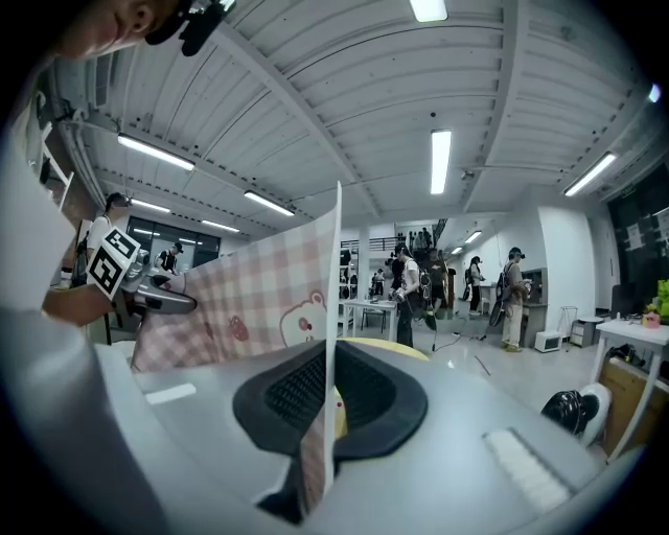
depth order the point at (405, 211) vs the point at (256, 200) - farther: The point at (405, 211)
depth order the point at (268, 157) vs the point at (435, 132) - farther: The point at (268, 157)
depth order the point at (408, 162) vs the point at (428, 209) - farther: The point at (428, 209)
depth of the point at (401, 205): 3.53 metres
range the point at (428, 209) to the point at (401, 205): 0.67 metres
